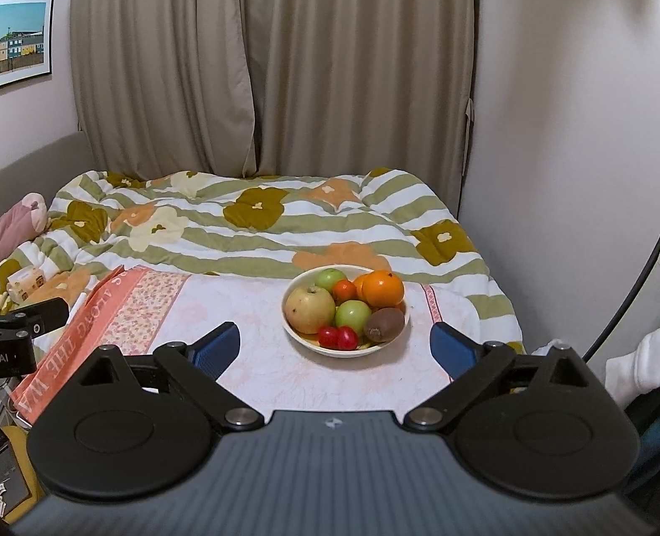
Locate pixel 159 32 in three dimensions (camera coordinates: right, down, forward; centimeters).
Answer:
(-84.5, -114.2, 103.1)

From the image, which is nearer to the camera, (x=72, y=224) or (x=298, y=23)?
(x=72, y=224)

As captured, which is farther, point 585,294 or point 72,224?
point 72,224

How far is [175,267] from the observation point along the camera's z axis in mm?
912

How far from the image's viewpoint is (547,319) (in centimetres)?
82.5

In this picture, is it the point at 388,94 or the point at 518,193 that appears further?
the point at 388,94

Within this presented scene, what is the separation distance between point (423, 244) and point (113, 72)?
5.800 ft

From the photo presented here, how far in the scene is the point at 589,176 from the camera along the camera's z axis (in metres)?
0.60

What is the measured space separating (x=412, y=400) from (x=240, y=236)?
834mm

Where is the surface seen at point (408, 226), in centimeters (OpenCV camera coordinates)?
(29.2, -15.4, 113.1)

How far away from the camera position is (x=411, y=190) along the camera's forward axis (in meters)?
1.20

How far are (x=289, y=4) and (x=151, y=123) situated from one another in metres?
0.94

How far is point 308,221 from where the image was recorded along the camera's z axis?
1.05m

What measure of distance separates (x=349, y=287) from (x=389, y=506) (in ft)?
1.42

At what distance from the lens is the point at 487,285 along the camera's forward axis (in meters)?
0.77

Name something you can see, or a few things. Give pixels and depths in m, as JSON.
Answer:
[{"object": "fruit bowl", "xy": [346, 314], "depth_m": 0.440}, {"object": "cloth", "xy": [253, 321], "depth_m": 0.489}]

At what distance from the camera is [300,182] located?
1432mm

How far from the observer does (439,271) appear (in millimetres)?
876
